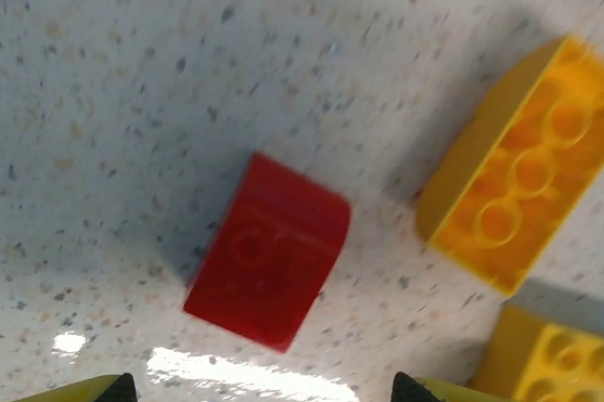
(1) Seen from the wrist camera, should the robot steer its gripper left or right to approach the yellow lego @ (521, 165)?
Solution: right
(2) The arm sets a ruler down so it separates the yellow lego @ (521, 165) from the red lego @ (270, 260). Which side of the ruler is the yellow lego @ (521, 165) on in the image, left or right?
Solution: right
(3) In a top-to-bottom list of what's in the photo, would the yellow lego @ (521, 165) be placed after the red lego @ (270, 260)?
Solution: no
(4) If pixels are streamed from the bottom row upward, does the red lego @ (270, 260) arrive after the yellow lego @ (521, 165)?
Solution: no
